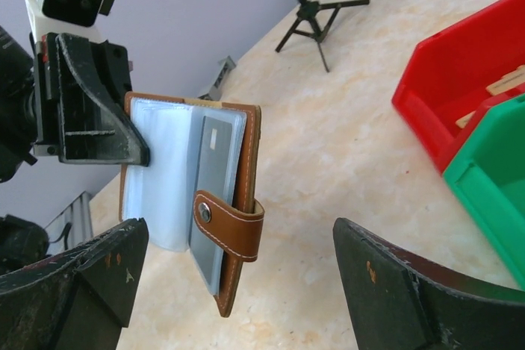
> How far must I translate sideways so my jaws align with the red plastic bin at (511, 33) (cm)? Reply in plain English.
To line the gripper up with the red plastic bin at (511, 33), it needs to move 25.0 centimetres to the right.
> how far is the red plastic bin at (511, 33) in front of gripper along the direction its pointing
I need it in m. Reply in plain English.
In the gripper's forward direction, the gap from the tips to the red plastic bin at (511, 33) measures 0.214 metres.
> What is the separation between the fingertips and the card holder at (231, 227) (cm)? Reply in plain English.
The gap between the jaw tips and the card holder at (231, 227) is about 1.3 centimetres.
